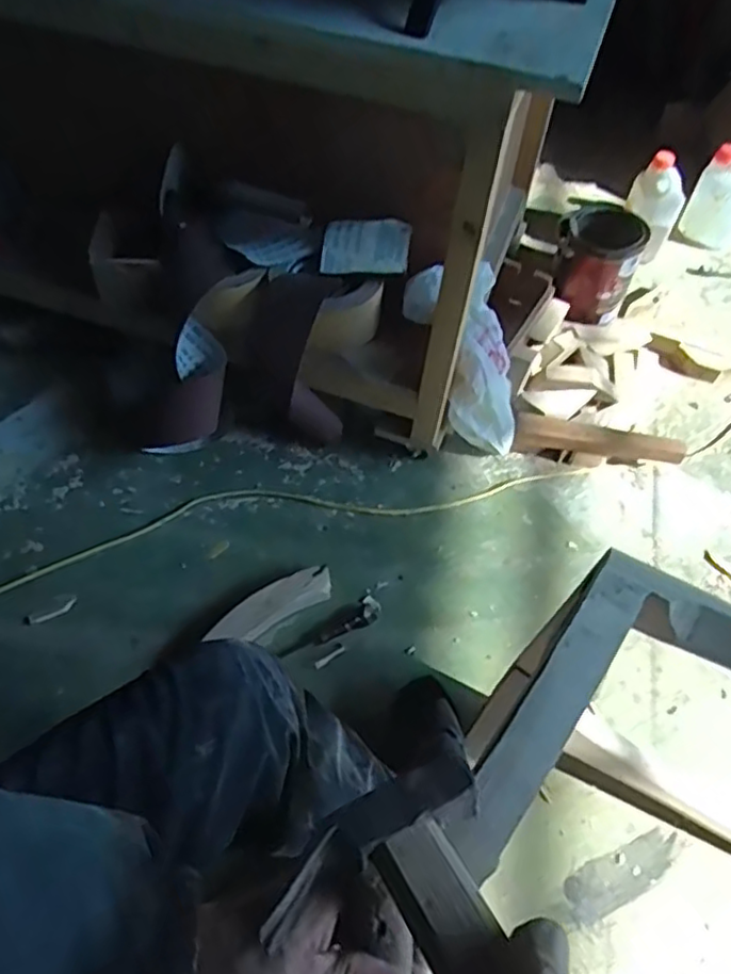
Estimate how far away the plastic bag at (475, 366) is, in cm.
120.5
